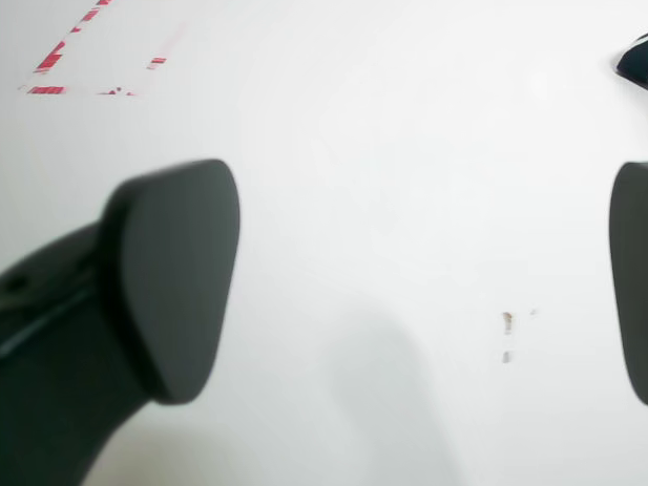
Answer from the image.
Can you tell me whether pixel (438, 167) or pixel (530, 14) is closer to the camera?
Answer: Pixel (438, 167)
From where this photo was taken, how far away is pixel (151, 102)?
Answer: 14.8 inches
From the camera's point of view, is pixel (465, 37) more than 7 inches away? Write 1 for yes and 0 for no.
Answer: 1
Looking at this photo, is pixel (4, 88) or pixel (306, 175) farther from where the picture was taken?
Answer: Pixel (4, 88)
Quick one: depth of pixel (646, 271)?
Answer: 3.2 inches
